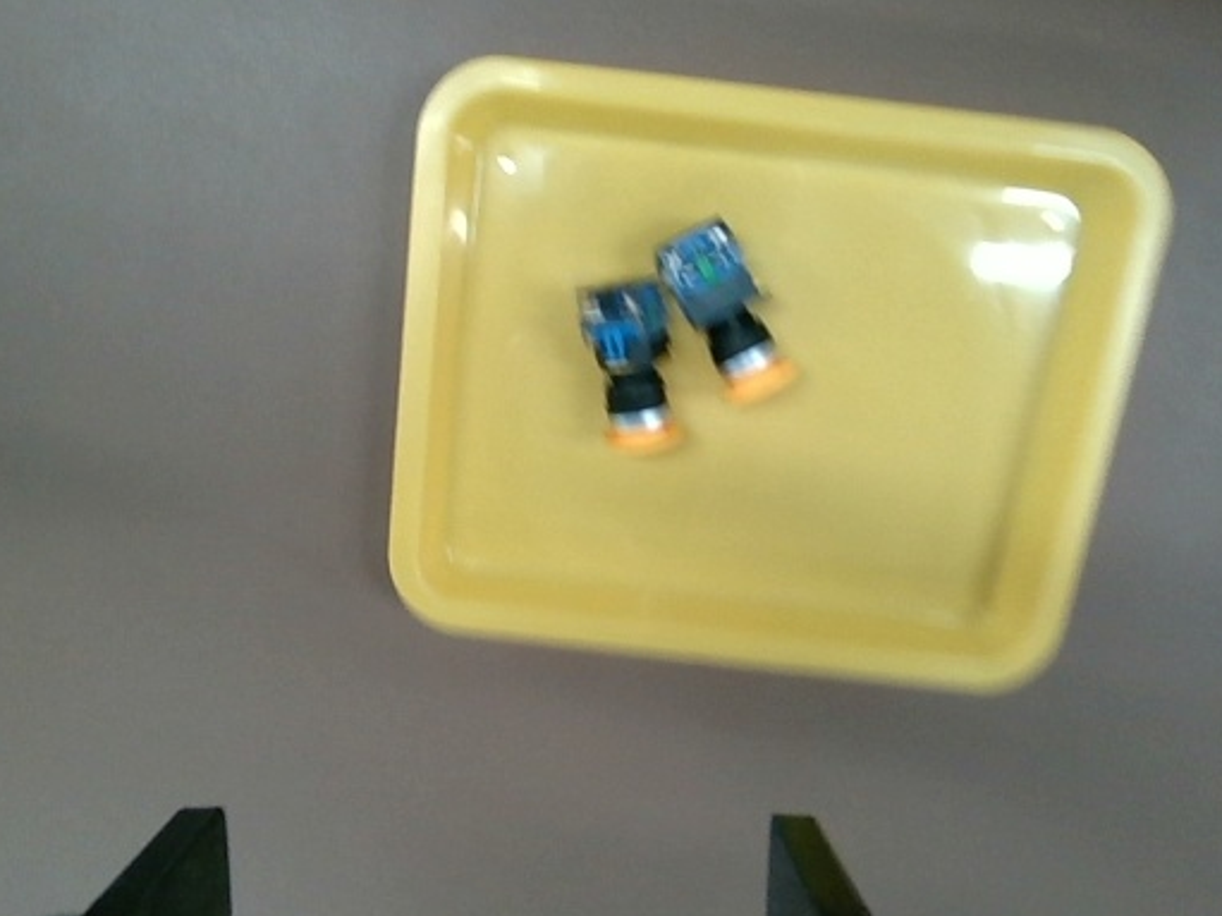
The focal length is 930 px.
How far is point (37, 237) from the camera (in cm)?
45.0
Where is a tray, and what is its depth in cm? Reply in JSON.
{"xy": [897, 520], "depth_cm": 47.1}
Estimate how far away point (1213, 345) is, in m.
0.445
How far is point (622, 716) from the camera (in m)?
0.498
